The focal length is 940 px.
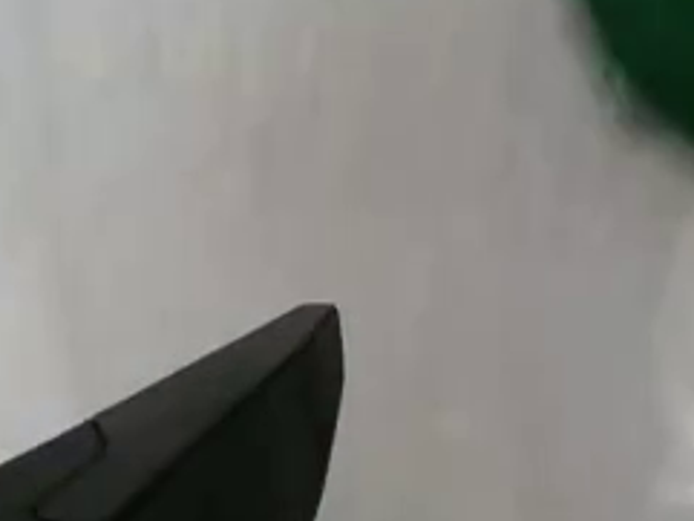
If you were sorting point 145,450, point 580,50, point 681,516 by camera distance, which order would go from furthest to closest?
point 681,516 > point 580,50 > point 145,450

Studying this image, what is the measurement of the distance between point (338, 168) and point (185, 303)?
0.152 feet

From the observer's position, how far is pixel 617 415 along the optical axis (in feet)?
0.623

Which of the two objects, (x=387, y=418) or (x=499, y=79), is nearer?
(x=499, y=79)

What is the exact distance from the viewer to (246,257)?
205mm

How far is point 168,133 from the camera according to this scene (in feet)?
0.663

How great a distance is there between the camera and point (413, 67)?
0.182 m

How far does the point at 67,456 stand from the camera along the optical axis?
0.246 ft

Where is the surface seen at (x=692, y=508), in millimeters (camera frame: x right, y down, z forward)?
(73, 53, 191)

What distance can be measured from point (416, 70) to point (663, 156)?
0.051 meters

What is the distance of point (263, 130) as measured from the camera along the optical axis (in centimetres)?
19.6

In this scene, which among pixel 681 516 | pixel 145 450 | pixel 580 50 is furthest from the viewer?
pixel 681 516

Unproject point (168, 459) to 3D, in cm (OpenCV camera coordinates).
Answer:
(-1.2, 1.4, 7.4)

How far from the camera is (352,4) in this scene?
18.2 centimetres

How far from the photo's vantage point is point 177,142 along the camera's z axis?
20.2 centimetres

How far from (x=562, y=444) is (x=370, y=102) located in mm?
82

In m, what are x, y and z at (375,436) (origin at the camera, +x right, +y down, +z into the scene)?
(0.007, 0.038, 0.208)

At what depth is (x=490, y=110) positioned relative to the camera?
180 millimetres

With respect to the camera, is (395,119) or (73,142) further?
(73,142)

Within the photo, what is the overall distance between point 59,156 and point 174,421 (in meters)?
0.143

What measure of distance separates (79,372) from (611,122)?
130 mm

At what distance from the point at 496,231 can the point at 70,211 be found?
0.300 ft

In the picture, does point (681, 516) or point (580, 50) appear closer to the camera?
point (580, 50)
